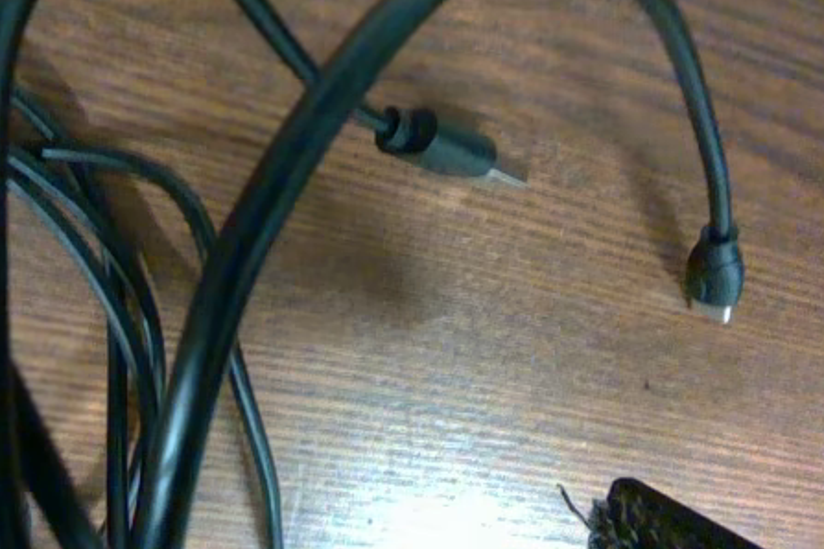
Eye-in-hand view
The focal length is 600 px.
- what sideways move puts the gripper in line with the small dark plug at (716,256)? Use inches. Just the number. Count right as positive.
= 3.4
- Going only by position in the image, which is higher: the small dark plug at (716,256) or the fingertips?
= the small dark plug at (716,256)
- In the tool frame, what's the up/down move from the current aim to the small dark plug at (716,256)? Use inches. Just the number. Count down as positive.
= -0.9
